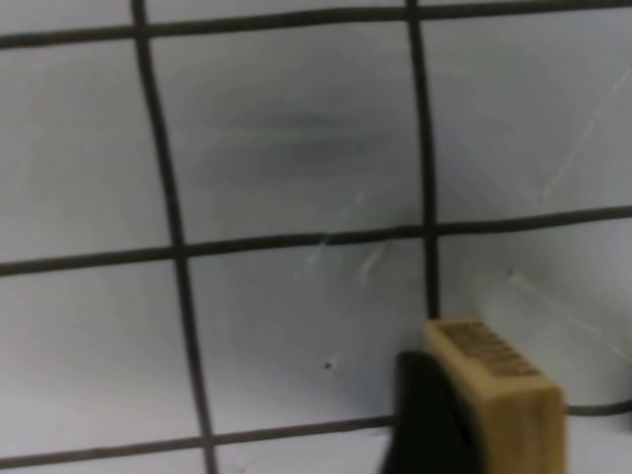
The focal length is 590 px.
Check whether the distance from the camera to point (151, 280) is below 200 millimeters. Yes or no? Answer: yes
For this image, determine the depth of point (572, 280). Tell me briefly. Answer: 127 millimeters or so.
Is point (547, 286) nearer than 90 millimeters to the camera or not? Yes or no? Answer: no
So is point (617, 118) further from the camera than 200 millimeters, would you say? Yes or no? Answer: no
